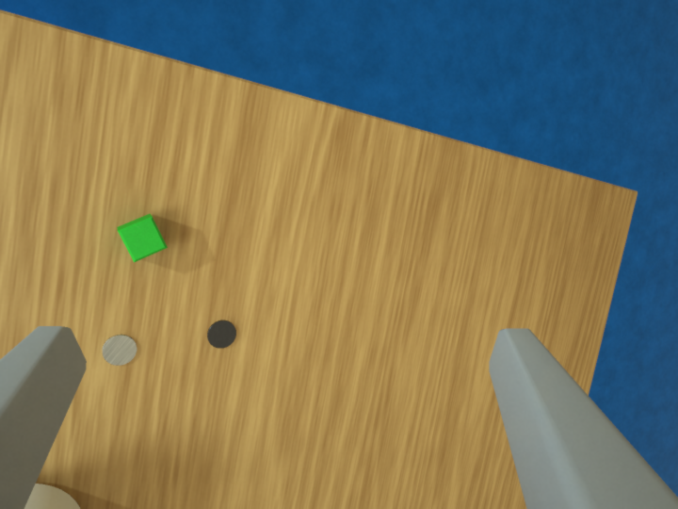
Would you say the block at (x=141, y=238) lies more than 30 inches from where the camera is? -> No.
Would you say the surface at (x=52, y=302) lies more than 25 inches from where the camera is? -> No.
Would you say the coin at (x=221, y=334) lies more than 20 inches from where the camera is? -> No.
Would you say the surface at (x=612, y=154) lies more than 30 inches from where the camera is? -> Yes.
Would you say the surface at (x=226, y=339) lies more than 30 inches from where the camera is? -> No.
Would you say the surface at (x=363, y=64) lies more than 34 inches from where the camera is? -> Yes.
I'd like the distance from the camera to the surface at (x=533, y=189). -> Roughly 18.2 inches.
